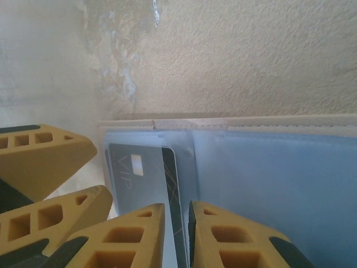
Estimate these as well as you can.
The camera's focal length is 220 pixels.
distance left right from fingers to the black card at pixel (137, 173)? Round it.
Left 0.02 metres.
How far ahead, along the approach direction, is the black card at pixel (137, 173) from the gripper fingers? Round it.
0.03 metres.
